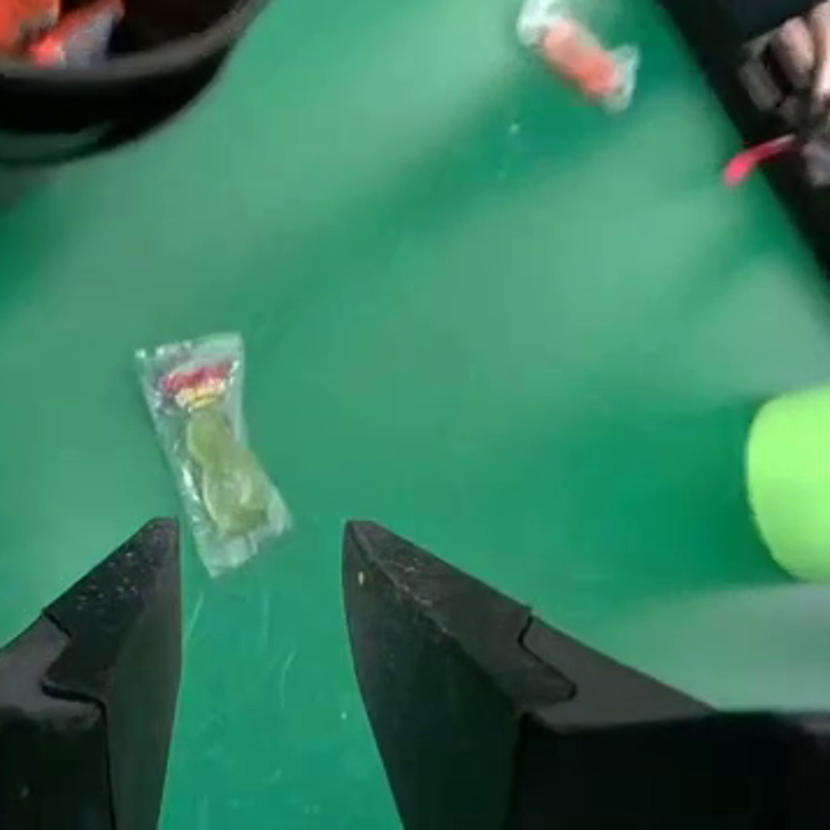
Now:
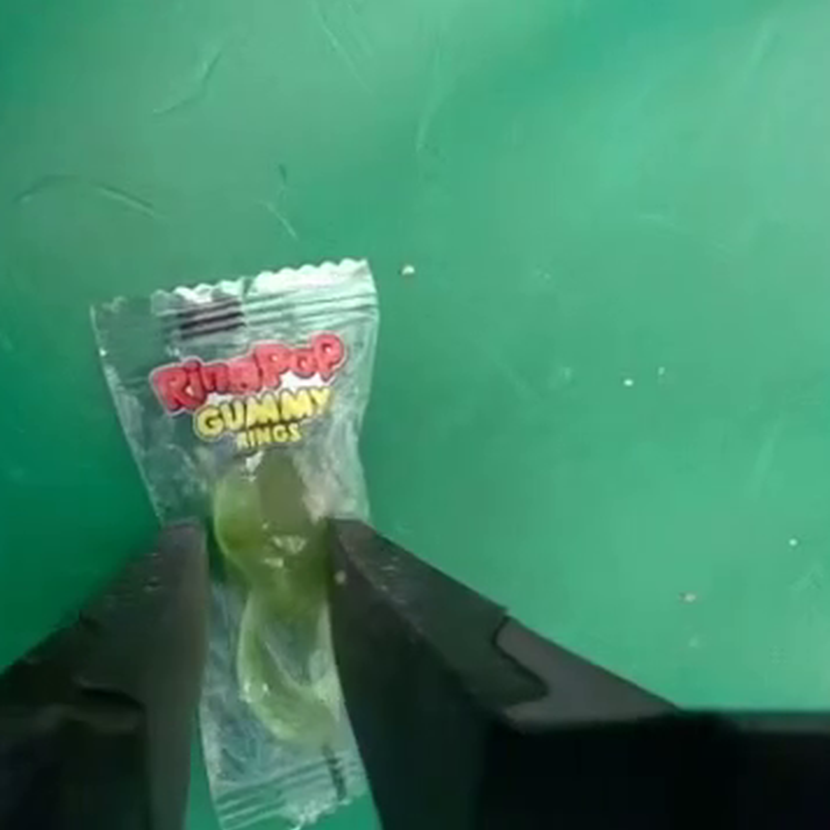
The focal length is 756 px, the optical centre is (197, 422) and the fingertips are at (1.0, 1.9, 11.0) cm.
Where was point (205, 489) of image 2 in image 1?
[185, 432]
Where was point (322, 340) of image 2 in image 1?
[222, 361]
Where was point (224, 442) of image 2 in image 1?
[188, 407]
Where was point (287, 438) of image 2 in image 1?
[211, 403]
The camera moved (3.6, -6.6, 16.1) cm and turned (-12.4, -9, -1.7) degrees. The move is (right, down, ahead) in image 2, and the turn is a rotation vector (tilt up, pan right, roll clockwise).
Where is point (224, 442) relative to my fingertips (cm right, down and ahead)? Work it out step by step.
Match in image 1: (188, 407)
Lens distortion: small
Corrected for the turn = (188, 407) rotated by (12.4, 9, 1.7) degrees = (312, 240)
Disparity in y = 240 - 442 = -202 px
Pixels from centre = 240 - 422 = -182 px
Depth = (focal length * move down - pixels from centre * move ahead) / disparity = (756 * (-6.6) - (-182) * 16.1) / (-202) = (-4989.6 - (-2930.2)) / (-202) = -2059.4 / (-202) = 10.2 cm
Right of the camera = (x - centre x) * depth / focal length = (224 - 197) * 10.2 / 756 = 0.4 cm
Down from the camera = (y - centre y) * depth / focal length = (442 - 422) * 10.2 / 756 = 0.3 cm
Offset = (right, down, depth) - fingertips = (0.4, 0.3, 10.2) - (1.0, 1.9, 11.0) = (-0.6, -1.6, -0.8) cm
Between the fingers? maybe
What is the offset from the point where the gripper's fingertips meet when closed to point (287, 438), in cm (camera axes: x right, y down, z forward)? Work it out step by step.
Match in image 1: (211, 403)
Lens distortion: small
Corrected for the turn = (211, 403) rotated by (12.4, 9, 1.7) degrees = (337, 236)
Disparity in y = 236 - 438 = -202 px
Pixels from centre = 236 - 422 = -186 px
Depth = (focal length * move down - pixels from centre * move ahead) / disparity = (756 * (-6.6) - (-186) * 16.1) / (-202) = (-4989.6 - (-2994.6)) / (-202) = -1995 / (-202) = 9.9 cm
Right of the camera = (x - centre x) * depth / focal length = (287 - 197) * 9.9 / 756 = 1.2 cm
Down from the camera = (y - centre y) * depth / focal length = (438 - 422) * 9.9 / 756 = 0.2 cm
Offset = (right, down, depth) - fingertips = (1.2, 0.2, 9.9) - (1.0, 1.9, 11.0) = (0.2, -1.7, -1.1) cm
Between the fingers? no
